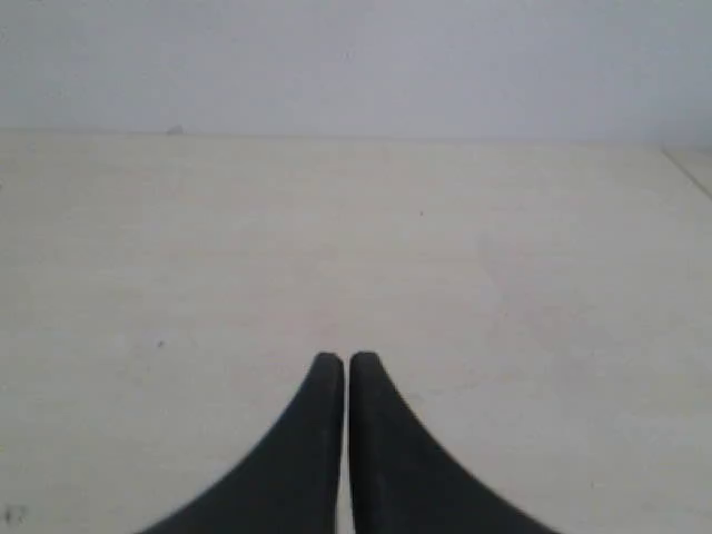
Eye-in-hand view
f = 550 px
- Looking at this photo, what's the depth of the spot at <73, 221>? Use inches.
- Approx. 19.6in.
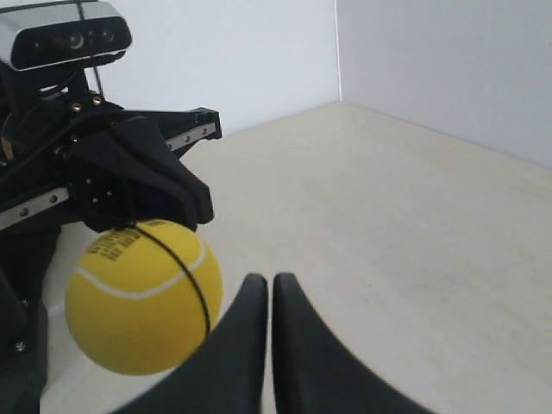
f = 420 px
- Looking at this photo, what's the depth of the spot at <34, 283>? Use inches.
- Approx. 19.6in.
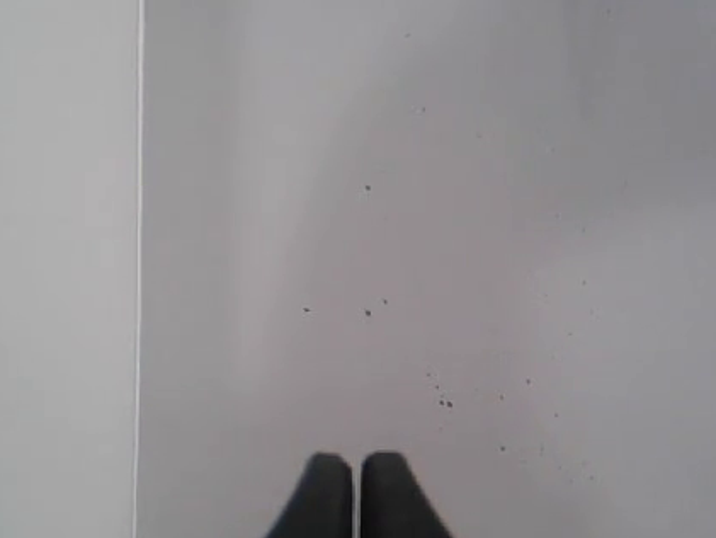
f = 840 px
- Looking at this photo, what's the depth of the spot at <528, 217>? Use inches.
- Approx. 31.1in.
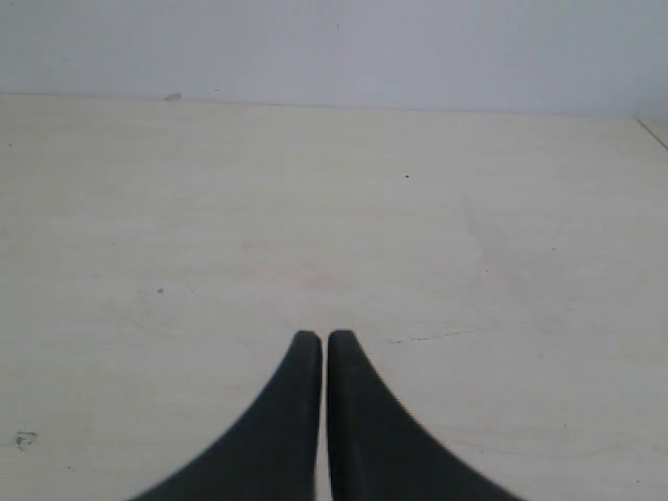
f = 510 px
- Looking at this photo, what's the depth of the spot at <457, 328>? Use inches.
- Approx. 13.7in.
